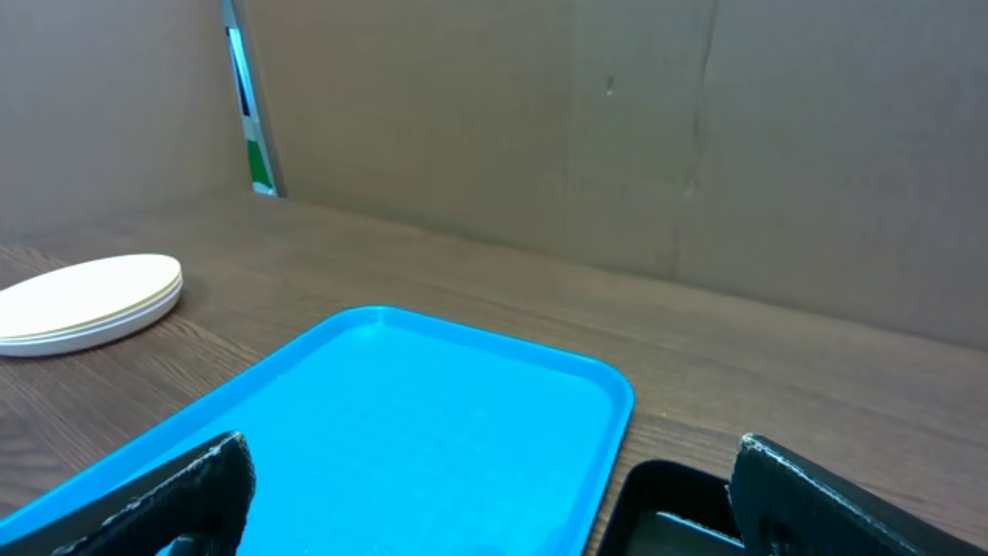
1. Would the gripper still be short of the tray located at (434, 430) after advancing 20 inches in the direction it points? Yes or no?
No.
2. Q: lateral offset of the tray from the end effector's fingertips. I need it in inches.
Left: 1.7 inches.
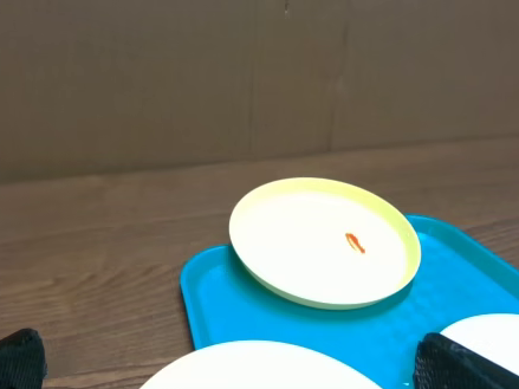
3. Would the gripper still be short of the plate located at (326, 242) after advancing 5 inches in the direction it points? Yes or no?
Yes.
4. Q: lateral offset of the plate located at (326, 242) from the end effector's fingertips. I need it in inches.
Right: 4.0 inches.
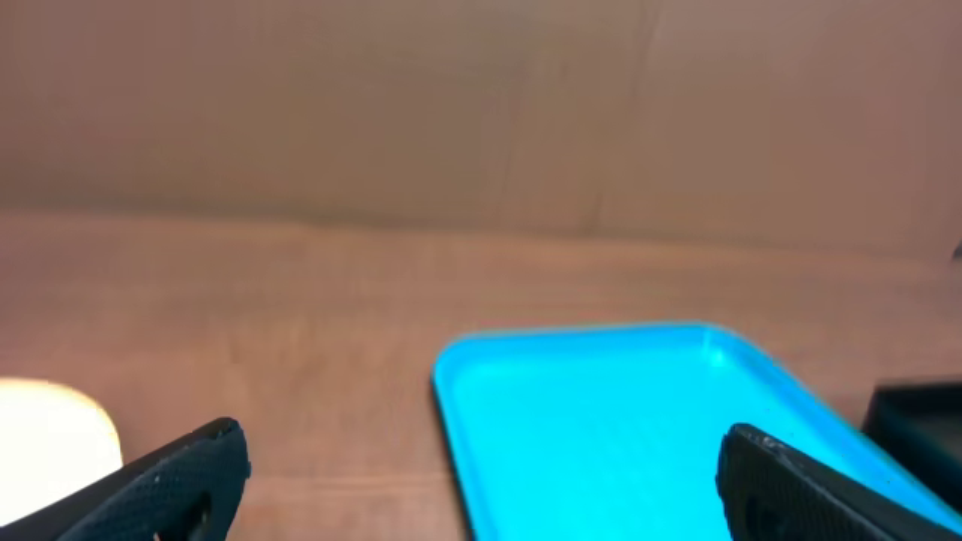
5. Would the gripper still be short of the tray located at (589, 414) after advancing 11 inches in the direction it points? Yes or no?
No.
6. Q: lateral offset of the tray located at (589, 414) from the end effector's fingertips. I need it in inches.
Right: 3.2 inches.
